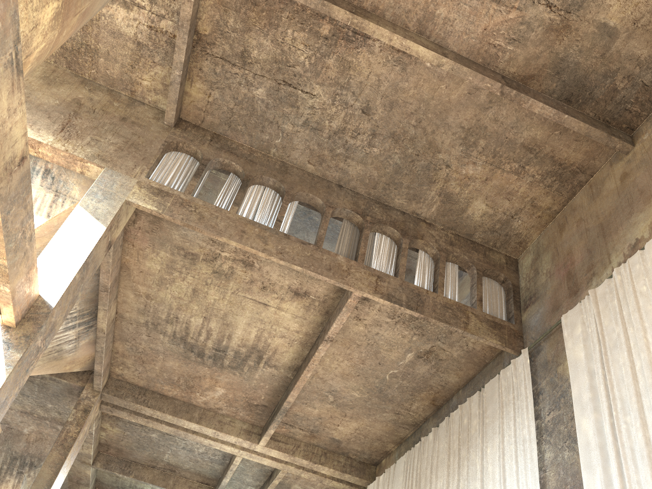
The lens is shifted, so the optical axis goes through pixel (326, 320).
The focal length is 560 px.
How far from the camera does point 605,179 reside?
34.3ft

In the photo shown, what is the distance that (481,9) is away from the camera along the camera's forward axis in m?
9.06

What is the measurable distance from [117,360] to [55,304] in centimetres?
705

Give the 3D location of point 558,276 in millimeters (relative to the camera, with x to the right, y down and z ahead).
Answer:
(4496, -855, 10839)

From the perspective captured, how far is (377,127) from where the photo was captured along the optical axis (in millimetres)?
10921

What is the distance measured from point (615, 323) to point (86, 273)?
8.27m

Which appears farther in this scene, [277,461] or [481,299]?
[277,461]

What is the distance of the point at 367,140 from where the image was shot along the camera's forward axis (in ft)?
36.6

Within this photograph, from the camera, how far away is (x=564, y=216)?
11.4m

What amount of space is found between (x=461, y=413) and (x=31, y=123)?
1019 centimetres

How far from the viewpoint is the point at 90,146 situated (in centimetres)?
1018

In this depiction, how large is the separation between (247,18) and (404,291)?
5.64m

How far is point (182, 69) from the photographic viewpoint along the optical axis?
10.3 meters

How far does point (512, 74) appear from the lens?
9719mm

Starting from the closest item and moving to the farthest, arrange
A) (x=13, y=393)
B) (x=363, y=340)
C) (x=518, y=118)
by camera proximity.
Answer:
(x=13, y=393) → (x=518, y=118) → (x=363, y=340)

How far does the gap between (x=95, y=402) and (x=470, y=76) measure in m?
12.0

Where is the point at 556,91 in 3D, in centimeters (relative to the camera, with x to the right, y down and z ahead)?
(404, -401, 981)

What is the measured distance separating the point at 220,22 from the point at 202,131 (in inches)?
87.3

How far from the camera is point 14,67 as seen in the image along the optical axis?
525 centimetres

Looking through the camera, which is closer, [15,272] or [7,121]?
[7,121]

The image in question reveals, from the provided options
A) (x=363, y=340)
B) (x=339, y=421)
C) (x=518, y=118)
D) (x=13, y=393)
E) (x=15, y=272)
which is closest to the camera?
(x=15, y=272)

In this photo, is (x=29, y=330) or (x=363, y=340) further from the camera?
(x=363, y=340)

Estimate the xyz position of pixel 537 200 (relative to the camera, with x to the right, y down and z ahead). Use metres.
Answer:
(4.34, -2.47, 11.52)
